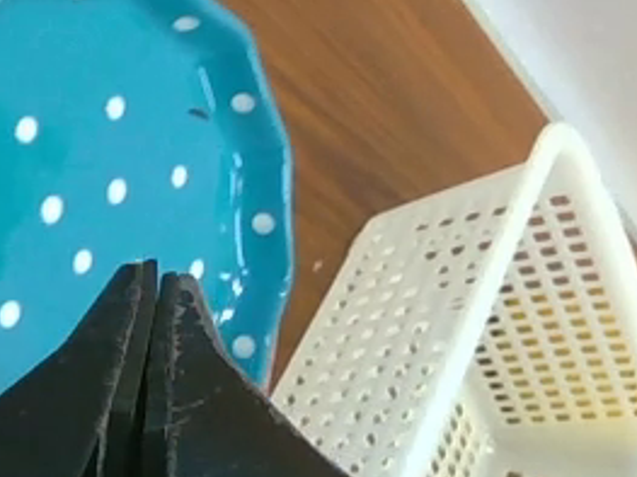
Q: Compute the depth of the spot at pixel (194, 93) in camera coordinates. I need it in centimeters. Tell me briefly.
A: The camera is separated from the spot at pixel (194, 93) by 32.1 cm.
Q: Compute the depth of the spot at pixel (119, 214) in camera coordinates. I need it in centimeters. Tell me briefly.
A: The camera is separated from the spot at pixel (119, 214) by 30.3 cm.
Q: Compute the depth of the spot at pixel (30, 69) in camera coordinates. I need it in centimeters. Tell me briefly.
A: The camera is separated from the spot at pixel (30, 69) by 25.7 cm.
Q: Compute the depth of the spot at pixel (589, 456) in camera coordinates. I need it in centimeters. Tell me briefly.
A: The camera is separated from the spot at pixel (589, 456) by 56.0 cm.
